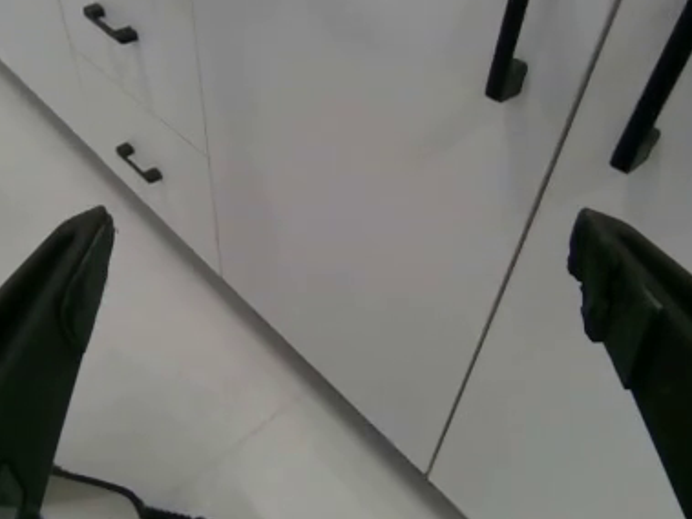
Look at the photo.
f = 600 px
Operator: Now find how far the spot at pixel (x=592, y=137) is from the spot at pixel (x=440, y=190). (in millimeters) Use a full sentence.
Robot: The Euclidean distance from the spot at pixel (x=440, y=190) to the spot at pixel (x=592, y=137) measures 133 mm.
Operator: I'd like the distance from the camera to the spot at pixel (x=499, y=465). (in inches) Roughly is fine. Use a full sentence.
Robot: The camera is separated from the spot at pixel (x=499, y=465) by 22 in.
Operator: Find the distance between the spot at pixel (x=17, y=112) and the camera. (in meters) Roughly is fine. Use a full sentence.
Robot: Measured from the camera, the spot at pixel (x=17, y=112) is 1.19 m away.
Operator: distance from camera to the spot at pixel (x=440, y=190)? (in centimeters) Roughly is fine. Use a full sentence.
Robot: The camera sees the spot at pixel (x=440, y=190) at a depth of 44 cm.
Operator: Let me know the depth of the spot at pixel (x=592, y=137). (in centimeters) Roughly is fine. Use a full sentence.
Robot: The z-distance from the camera to the spot at pixel (x=592, y=137) is 33 cm.
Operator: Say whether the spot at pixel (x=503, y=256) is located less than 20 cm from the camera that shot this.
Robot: nope
